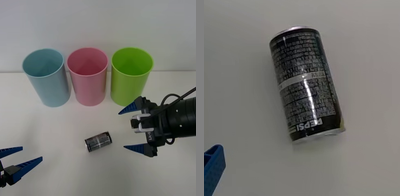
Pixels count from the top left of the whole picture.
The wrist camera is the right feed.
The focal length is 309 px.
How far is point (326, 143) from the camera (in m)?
0.310
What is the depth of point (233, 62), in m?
0.309
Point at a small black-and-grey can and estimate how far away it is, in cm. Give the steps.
Location: (305, 85)
Endpoints: (292, 28), (318, 135)
Apparent size = √((318 - 292)² + (135 - 28)²) = 110 px
True size ≈ 10.1 cm
Depth = focal length · true size / apparent size = 309 · 10.1 / 110 = 28.4 cm
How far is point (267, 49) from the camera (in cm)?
32.5
